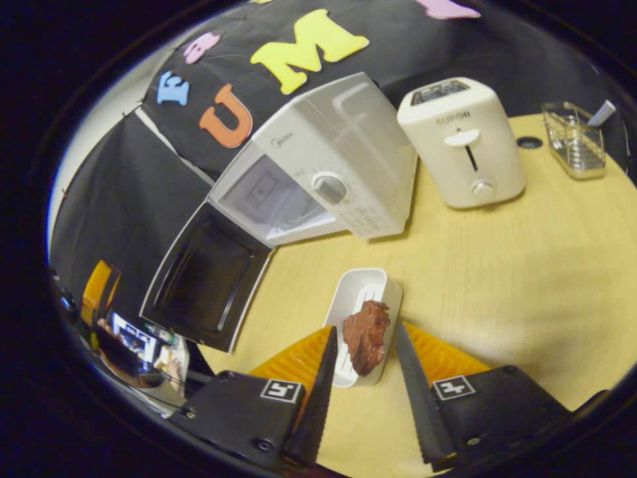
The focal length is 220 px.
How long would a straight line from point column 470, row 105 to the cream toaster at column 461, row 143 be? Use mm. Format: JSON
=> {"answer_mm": 50}
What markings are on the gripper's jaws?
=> Black and white square markers
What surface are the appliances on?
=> They are on a light wood-look tabletop.
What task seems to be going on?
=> Handling a container of food, perhaps to microwave it
